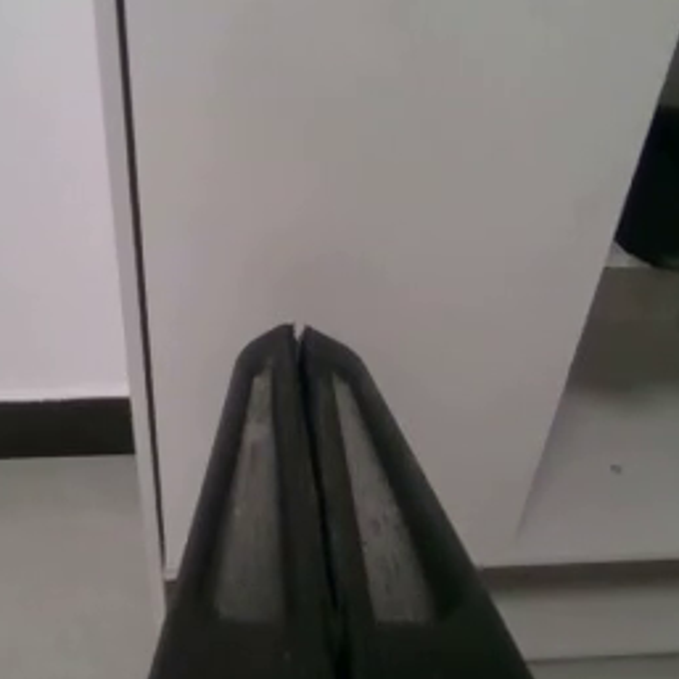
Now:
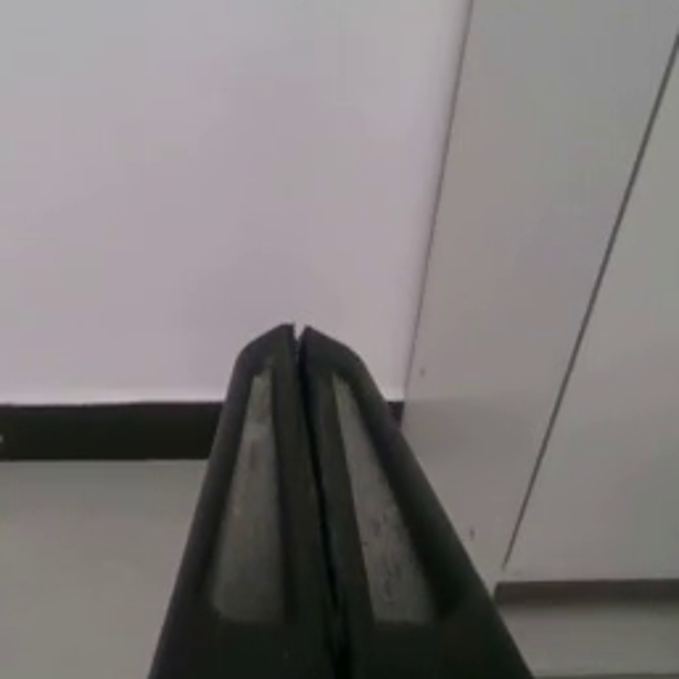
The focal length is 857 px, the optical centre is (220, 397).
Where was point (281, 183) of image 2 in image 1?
out of view
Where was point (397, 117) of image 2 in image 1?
[76, 107]
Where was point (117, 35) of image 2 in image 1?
out of view
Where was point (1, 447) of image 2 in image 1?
out of view
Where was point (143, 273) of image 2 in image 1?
out of view
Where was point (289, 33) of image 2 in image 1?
out of view
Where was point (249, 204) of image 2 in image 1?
out of view
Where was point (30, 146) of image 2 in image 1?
out of view
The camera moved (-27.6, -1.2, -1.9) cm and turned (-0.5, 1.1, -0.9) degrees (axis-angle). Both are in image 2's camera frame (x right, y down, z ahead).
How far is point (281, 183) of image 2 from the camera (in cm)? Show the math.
In image 1: out of view, so can't triangulate
Depth by eye ≈ 74.5 cm
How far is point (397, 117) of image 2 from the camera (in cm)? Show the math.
In image 1: (76, 107)
Lens distortion: small
With the camera's turn undone = (76, 107) rotated by (0.5, -1.1, 0.9) degrees = (63, 95)
Parallax in x = 63 - 397 = -334 px
Pixels from centre = 63 - 220 = -157 px
Depth = (focal length × move right - pixels from centre × move ahead) / parallax = (857 × (-27.6) - (-157) × (-1.9)) / (-334) = (-23653.2 - 298.3) / (-334) = -23951.5 / (-334) = 71.7 cm
